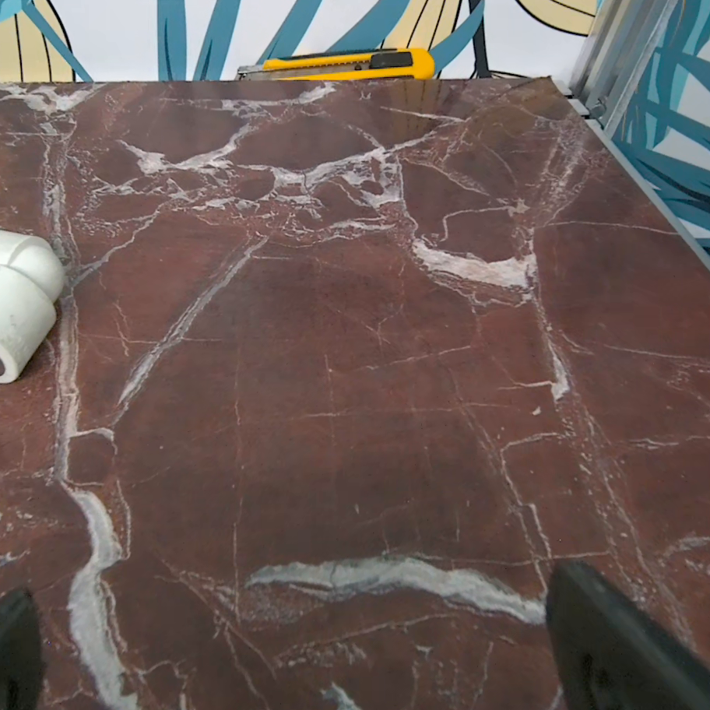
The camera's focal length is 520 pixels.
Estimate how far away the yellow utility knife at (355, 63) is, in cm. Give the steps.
Physical size ~ 14.1 cm
Opposite edges: (258, 65), (433, 63)
Apparent size = sqrt((433 - 258)**2 + (65 - 63)**2) = 175 px
Depth = focal length * physical size / apparent size = 520 * 14.1 / 175 = 41.9 cm
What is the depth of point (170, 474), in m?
0.201
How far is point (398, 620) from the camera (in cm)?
17.3
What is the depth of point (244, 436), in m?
0.213
